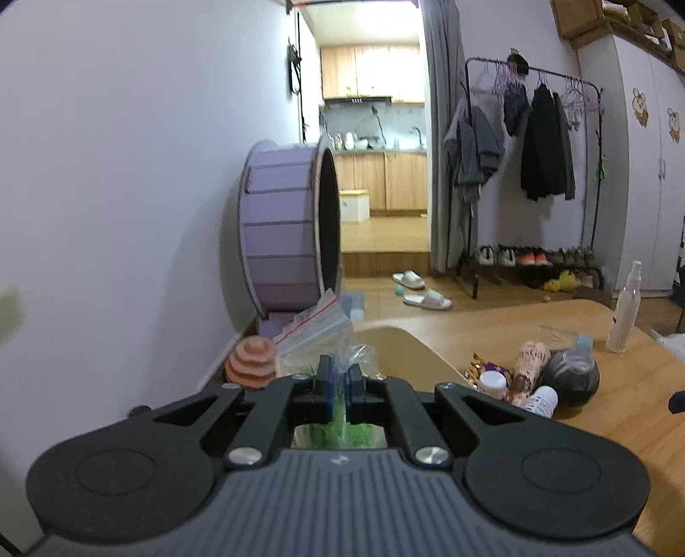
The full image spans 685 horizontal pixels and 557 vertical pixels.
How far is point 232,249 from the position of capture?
49.49 inches

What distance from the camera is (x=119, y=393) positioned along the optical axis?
60.2cm

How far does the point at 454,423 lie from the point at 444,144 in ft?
6.213

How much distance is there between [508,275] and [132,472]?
2.324 meters

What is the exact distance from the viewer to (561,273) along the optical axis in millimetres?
1759

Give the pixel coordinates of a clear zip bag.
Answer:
(317, 339)

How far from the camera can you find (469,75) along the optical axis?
59.80 inches

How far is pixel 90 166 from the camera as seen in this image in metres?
0.487

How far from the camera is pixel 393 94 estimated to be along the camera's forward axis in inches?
123.09

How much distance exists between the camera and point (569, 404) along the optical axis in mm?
246

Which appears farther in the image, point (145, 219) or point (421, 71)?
point (421, 71)

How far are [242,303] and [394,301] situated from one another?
84.1 cm

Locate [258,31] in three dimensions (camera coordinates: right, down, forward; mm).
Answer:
(-425, -1355, 1243)

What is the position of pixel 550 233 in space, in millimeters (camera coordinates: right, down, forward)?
(1499, -390, 1882)

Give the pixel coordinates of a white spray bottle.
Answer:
(627, 309)

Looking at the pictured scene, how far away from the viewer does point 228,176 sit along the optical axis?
1.176m

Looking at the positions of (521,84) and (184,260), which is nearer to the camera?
(184,260)

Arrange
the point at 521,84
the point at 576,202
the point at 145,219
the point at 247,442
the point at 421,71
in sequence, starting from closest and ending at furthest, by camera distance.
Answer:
1. the point at 247,442
2. the point at 145,219
3. the point at 521,84
4. the point at 576,202
5. the point at 421,71

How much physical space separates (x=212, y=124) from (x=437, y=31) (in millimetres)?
1606
